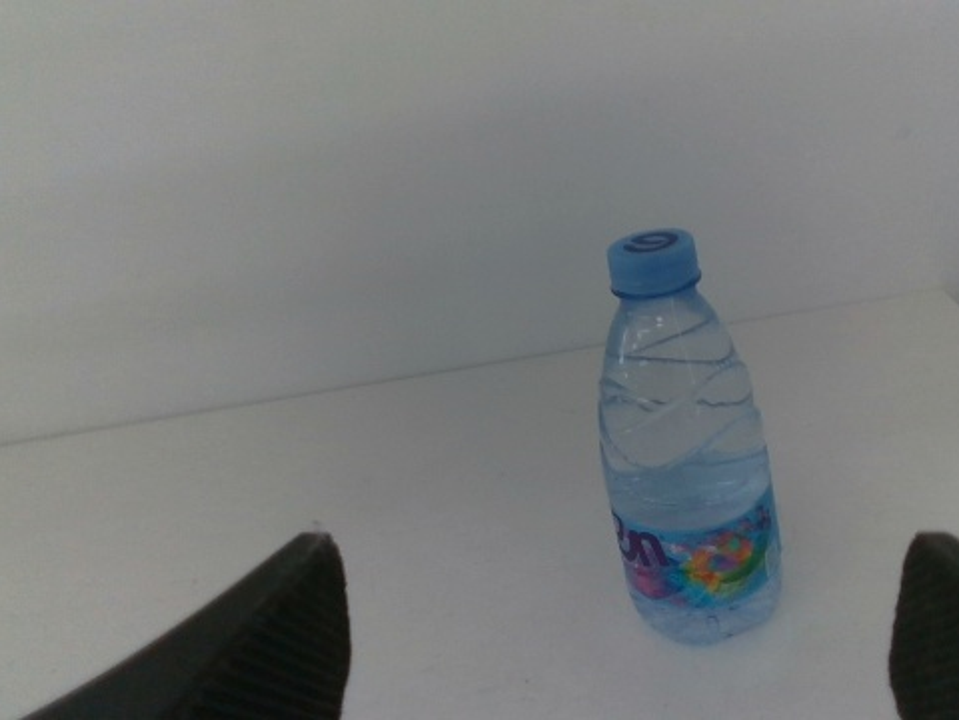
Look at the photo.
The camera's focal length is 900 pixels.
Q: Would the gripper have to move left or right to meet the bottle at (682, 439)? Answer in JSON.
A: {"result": "right"}
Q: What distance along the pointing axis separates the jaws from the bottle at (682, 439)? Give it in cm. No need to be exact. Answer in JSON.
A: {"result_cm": 20}
